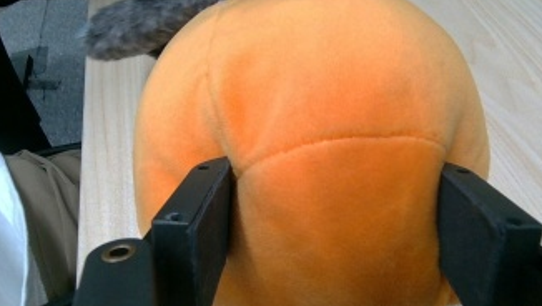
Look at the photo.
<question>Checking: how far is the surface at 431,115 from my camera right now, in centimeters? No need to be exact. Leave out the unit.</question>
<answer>8</answer>
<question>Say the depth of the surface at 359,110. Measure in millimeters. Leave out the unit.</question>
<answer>80</answer>
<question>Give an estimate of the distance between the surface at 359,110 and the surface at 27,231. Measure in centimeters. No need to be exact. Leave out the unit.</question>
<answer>26</answer>
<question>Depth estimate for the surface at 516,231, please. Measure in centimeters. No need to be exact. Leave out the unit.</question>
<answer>6</answer>
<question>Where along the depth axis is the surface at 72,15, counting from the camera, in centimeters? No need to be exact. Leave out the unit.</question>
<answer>144</answer>
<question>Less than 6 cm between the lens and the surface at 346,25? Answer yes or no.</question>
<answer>No</answer>
